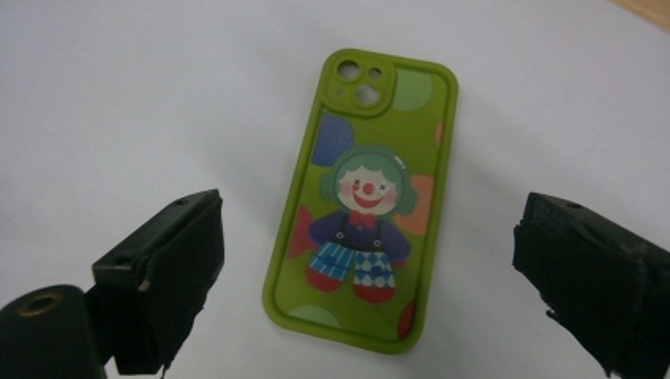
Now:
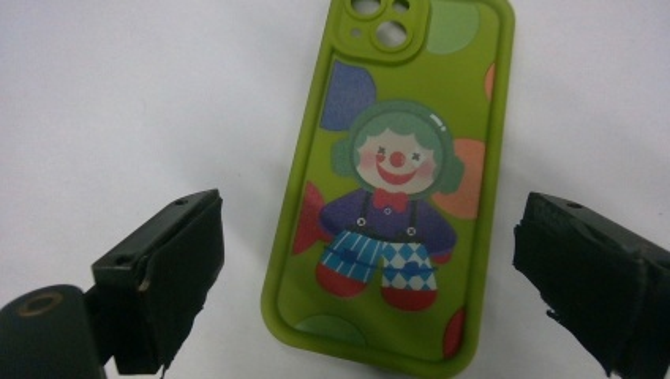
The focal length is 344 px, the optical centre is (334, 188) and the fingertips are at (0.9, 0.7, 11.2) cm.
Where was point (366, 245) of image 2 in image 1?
[343, 252]
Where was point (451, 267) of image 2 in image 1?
[406, 270]
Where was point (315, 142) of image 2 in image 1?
[307, 174]
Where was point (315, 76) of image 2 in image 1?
[308, 124]
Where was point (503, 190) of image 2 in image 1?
[448, 214]
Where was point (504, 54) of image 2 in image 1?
[450, 112]
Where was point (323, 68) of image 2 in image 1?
[315, 118]
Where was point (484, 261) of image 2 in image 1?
[430, 267]
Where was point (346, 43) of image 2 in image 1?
[333, 100]
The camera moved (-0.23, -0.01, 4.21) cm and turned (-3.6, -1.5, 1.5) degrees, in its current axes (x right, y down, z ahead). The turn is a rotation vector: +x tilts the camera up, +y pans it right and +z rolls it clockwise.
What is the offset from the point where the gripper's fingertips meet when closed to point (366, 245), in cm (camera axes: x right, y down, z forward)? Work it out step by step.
Same point in image 1: (343, 252)
Lens distortion: small
Without the rotation = (343, 252) rotated by (3.6, 1.5, -1.5) degrees = (353, 230)
Shift in y = 230 - 245 = -15 px
Pixels from centre = 230 - 188 = 42 px
Depth = (focal length × move down - pixels from centre × move ahead) / shift = (344 × (-0.01) - 42 × 4.21) / (-15) = (-3.44 - 176.82) / (-15) = -180.26 / (-15) = 12.0 cm
Right of the camera = (x - centre x) × depth / focal length = (366 - 334) × 12.0 / 344 = 1.1 cm
Down from the camera = (y - centre y) × depth / focal length = (245 - 188) × 12.0 / 344 = 2.0 cm
Offset = (right, down, depth) - fingertips = (1.1, 2.0, 12.0) - (0.9, 0.7, 11.2) = (0.2, 1.3, 0.8) cm
Between the fingers? maybe
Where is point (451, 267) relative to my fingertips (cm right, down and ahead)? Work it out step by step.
Same point in image 1: (406, 270)
Lens distortion: small
Without the rotation = (406, 270) rotated by (3.6, 1.5, -1.5) degrees = (416, 246)
Shift in x = 416 - 451 = -35 px
Pixels from centre = 416 - 334 = 82 px
Depth = (focal length × move right - pixels from centre × move ahead) / shift = (344 × (-0.23) - 82 × 4.21) / (-35) = (-79.12 - 345.22) / (-35) = -424.34 / (-35) = 12.1 cm
Right of the camera = (x - centre x) × depth / focal length = (451 - 334) × 12.1 / 344 = 4.1 cm
Down from the camera = (y - centre y) × depth / focal length = (267 - 188) × 12.1 / 344 = 2.8 cm
Offset = (right, down, depth) - fingertips = (4.1, 2.8, 12.1) - (0.9, 0.7, 11.2) = (3.2, 2.1, 0.9) cm
Between the fingers? no
